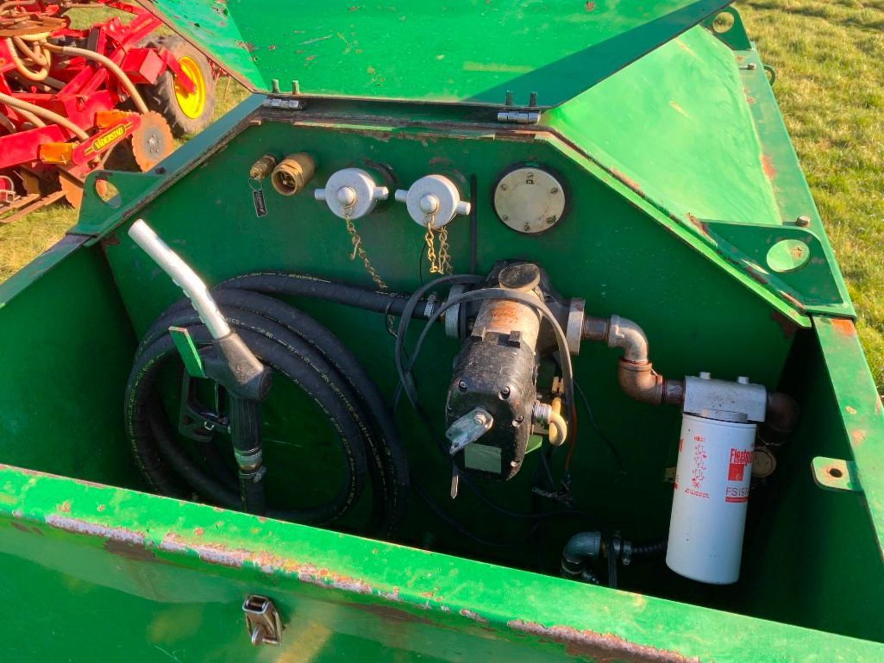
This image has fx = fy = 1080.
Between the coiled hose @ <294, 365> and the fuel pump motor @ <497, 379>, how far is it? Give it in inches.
13.0 inches
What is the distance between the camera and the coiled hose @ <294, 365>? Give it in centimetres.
140.2 centimetres
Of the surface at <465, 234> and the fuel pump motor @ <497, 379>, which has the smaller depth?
the fuel pump motor @ <497, 379>
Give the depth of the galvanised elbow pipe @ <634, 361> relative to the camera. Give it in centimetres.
135.2 centimetres
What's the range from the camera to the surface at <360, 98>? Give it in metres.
1.369 metres
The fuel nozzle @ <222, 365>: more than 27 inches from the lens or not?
yes
